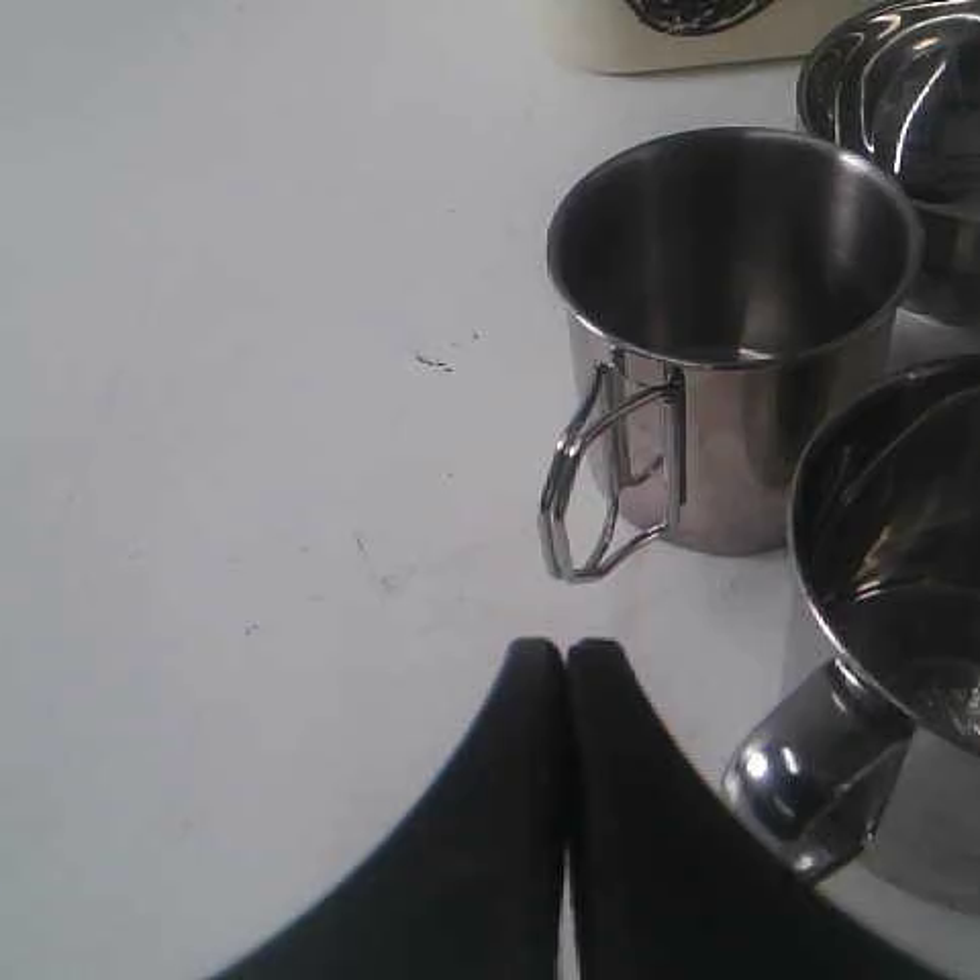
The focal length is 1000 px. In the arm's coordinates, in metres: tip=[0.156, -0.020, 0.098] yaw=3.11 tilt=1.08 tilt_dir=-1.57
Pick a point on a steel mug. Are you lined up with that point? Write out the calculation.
Steel mug: pixel (731, 266)
Spot straight below the gripper: (593, 944)
Gap right in the image ≈ 0.044 m
Gap up in the image ≈ 0.167 m
Image right, in the arm's axes = (cos(yaw), sin(yaw)) = (cos(3.11), sin(3.11)) = (-1.000, 0.032)
Image up, in the arm's axes = (-sin(yaw), cos(yaw)) = (-0.032, -1.000)
Move = gap right × image right + gap up × image up = 0.044 × (-1.000, 0.032) + 0.167 × (-0.032, -1.000) = (-0.049, -0.166) m
New position = tip + move = (0.156, -0.020) + (-0.049, -0.166) = (0.107, -0.186) m
Length of the move = √((-0.049)² + (-0.166)²) = 0.173 m
Lined up (within 0.02 m)? 0.173 ≥ 0.02, so no
